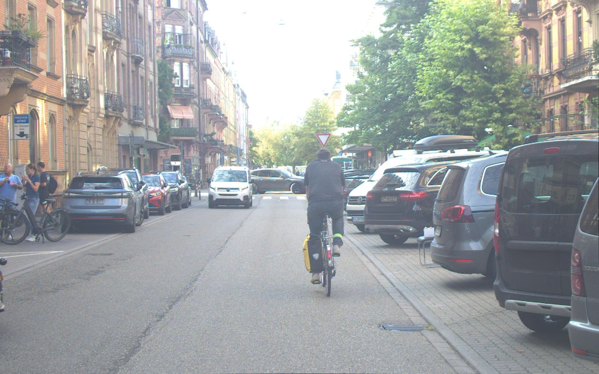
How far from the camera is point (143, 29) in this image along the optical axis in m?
59.5

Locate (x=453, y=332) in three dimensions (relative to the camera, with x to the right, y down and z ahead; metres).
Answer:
(1.53, 1.45, 10.46)

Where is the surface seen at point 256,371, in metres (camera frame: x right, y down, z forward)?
(-0.32, 1.46, 8.33)

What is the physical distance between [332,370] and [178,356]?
142 centimetres

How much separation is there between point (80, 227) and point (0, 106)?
21.9ft

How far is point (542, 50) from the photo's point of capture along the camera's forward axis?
5003 centimetres

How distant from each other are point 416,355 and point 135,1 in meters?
49.4

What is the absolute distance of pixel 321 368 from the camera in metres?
8.45

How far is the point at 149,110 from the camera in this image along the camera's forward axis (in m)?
57.9

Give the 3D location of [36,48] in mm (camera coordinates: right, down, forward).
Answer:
(-7268, -3729, 29798)

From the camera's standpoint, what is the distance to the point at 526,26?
4486cm

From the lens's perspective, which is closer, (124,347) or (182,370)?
(182,370)

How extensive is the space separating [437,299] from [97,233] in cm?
1444

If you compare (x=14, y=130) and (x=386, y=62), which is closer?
(x=14, y=130)

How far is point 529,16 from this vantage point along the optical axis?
161ft

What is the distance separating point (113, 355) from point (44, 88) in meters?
26.9

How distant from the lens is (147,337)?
10.0 m

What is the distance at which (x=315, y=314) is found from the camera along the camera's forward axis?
457 inches

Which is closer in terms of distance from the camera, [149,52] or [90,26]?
[90,26]

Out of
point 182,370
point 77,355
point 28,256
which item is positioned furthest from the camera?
point 28,256

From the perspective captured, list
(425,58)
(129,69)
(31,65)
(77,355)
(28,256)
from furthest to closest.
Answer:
(129,69)
(425,58)
(31,65)
(28,256)
(77,355)

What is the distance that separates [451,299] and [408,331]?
8.31ft

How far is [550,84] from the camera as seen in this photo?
4846cm
